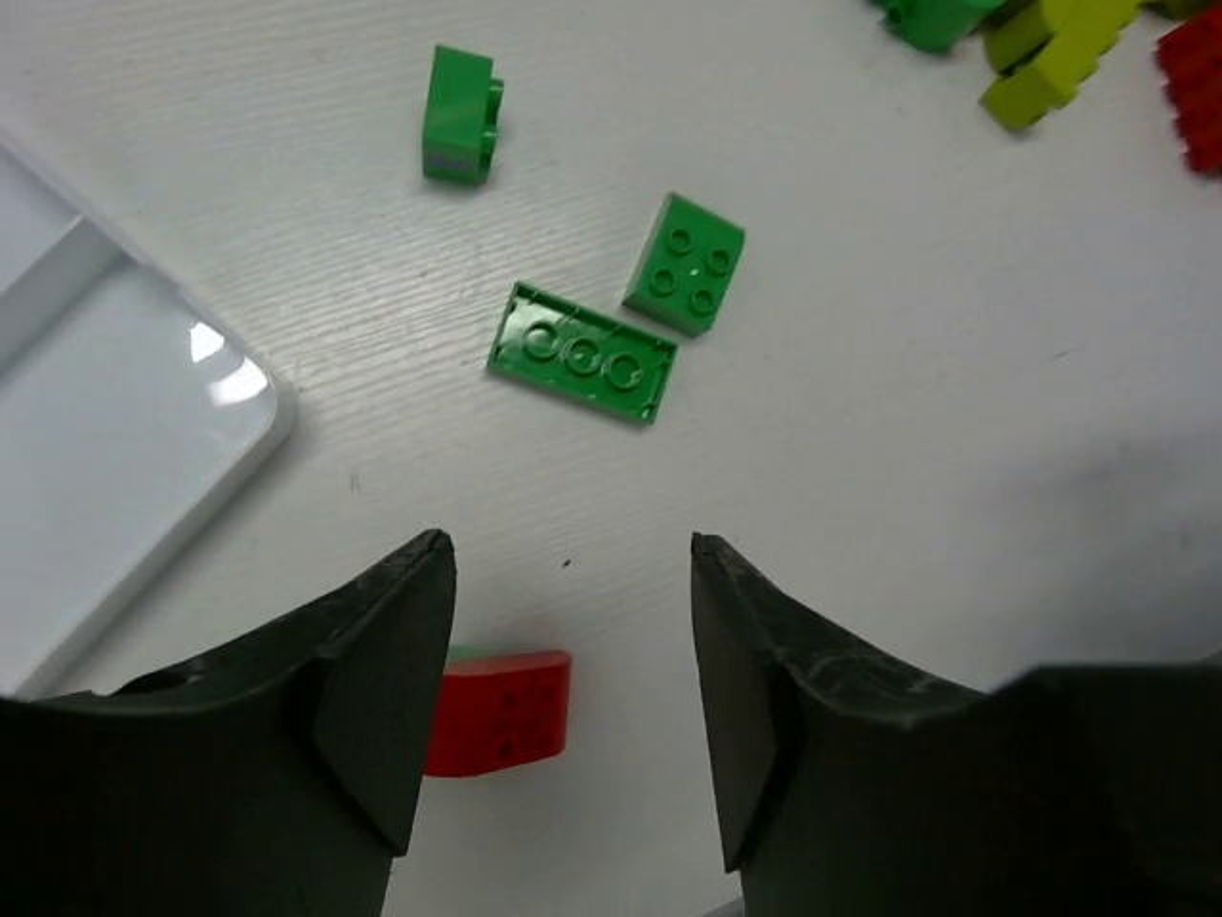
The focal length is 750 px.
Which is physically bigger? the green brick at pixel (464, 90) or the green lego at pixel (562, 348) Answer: the green lego
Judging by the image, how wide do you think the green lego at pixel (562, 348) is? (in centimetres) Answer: 3.3 cm
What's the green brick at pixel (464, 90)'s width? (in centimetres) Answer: 2.3 cm
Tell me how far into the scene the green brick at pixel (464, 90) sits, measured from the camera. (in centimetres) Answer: 24.3 cm
